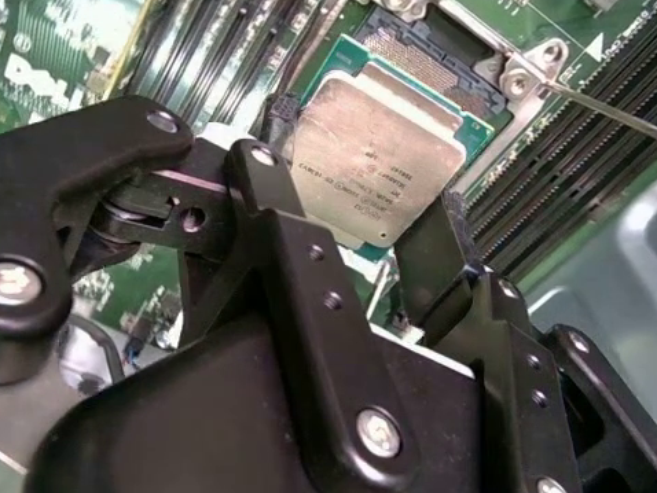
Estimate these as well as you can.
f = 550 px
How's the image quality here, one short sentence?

It's well lit but a bit soft, with some bright glare at the upper left.

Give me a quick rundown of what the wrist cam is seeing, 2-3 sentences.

Black gripper fingers fill the lower part of the view, with a square metal-topped processor between them. Behind it is a green circuit board with an open CPU socket and rows of long memory slots on both sides. A bent metal lever sticks out from the socket at the upper right.

what depth is the spot at (177, 210) at
Give it in cm.

10.6 centimeters

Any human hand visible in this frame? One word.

No

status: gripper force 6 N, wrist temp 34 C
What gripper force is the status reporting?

6 N

